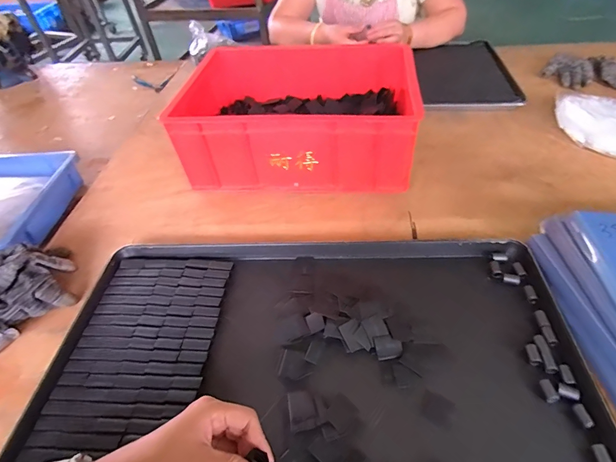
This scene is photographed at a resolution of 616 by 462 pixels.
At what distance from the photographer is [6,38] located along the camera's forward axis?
1082mm

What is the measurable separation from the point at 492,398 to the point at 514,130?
56.5 centimetres

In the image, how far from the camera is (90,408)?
39.8cm

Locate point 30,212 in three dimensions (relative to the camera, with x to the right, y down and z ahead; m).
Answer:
(-0.426, -0.029, 0.588)

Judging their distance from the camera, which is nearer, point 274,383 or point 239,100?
point 274,383

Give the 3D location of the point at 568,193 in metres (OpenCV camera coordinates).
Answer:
(0.443, -0.064, 0.588)

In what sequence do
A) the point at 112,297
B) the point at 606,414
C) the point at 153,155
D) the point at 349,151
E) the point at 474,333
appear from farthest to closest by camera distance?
the point at 153,155 → the point at 349,151 → the point at 112,297 → the point at 474,333 → the point at 606,414

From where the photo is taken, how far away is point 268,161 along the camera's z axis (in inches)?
23.71

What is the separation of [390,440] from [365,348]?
0.322ft

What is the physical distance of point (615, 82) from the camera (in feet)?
2.626

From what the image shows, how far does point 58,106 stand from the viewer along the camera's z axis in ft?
3.234

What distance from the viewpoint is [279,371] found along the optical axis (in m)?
0.417

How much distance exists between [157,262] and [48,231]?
0.241 metres

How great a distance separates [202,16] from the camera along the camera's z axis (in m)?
2.226

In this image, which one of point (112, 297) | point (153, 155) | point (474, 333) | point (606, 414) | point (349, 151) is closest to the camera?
point (606, 414)

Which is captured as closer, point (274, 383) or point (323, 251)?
point (274, 383)

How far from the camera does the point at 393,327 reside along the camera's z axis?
1.425ft

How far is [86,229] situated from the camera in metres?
0.624

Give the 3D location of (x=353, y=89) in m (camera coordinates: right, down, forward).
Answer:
(0.100, -0.303, 0.773)

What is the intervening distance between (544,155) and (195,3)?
2287mm

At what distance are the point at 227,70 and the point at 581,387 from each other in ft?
2.515

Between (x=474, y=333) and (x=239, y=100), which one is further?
(x=239, y=100)

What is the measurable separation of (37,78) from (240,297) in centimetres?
106.9
